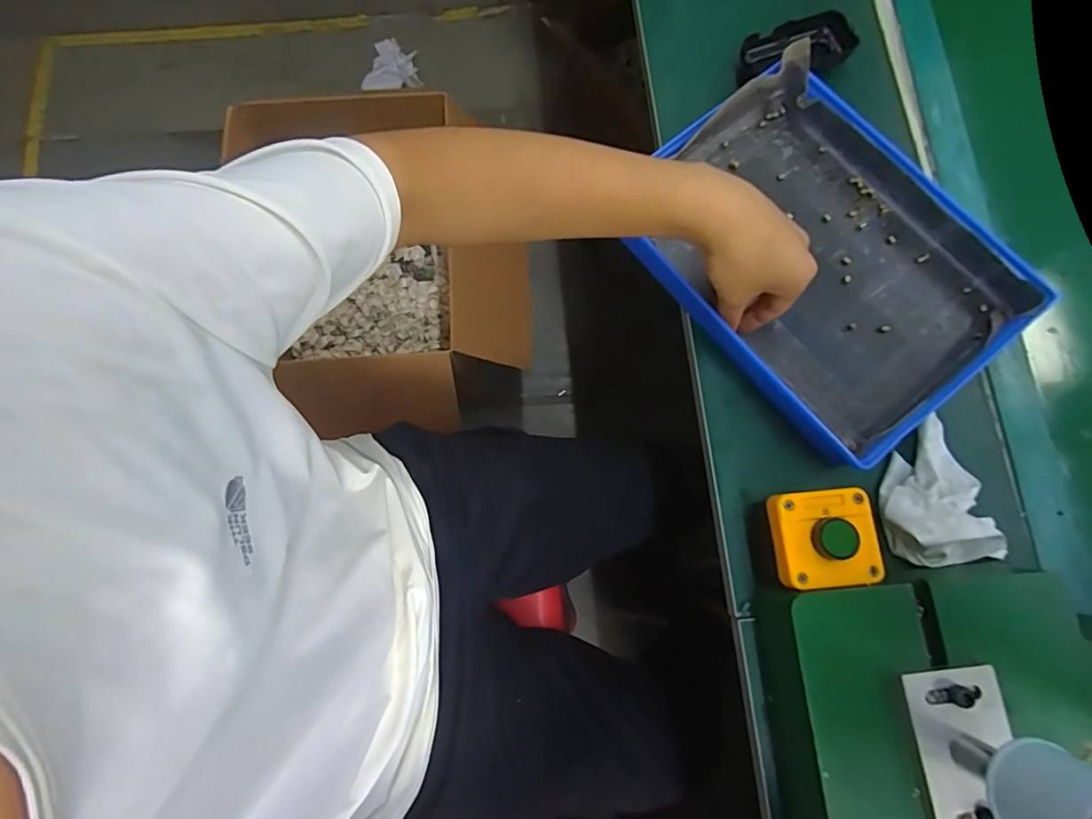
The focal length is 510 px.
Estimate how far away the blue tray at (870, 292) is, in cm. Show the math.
Opposite edges: (696, 121), (956, 394)
True size ≈ 33.9 cm
Size in pixels = √((956 − 696)² + (394 − 121)²) = 377 px
Depth = focal length × true size ÷ size in pixels = 510 × 33.9 ÷ 377 = 45.9 cm
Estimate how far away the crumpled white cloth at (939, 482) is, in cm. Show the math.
Opposite edges: (932, 413), (999, 560)
True size ≈ 13.1 cm
Size in pixels = √((999 − 932)² + (560 − 413)²) = 162 px
Depth = focal length × true size ÷ size in pixels = 510 × 13.1 ÷ 162 = 41.2 cm
